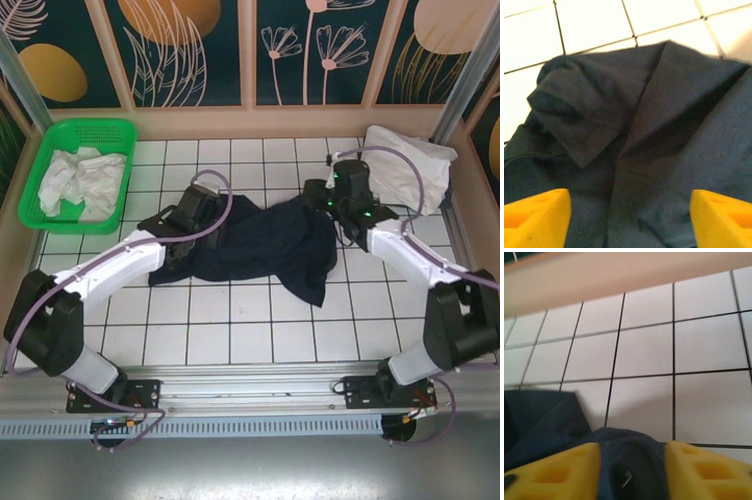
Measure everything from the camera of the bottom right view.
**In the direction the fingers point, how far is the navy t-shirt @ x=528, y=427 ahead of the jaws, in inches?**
7.8 inches

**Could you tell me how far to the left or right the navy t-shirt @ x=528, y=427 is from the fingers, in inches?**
left by 6.5 inches

